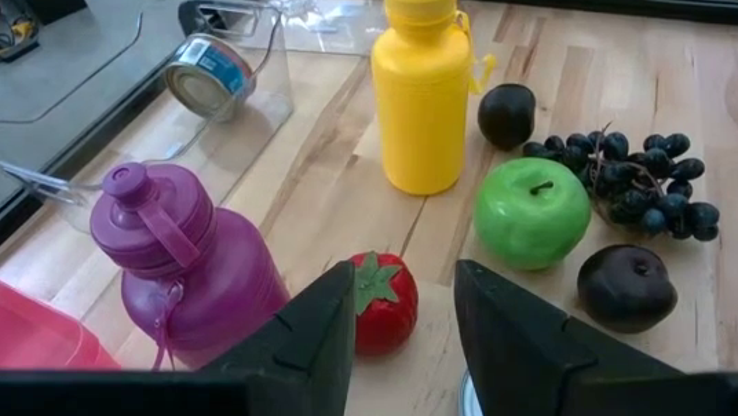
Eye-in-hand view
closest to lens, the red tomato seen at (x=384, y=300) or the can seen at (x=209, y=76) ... red tomato
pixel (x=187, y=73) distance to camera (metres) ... 0.44
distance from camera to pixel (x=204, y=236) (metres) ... 0.18
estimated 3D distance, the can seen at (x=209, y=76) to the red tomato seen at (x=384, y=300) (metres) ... 0.29
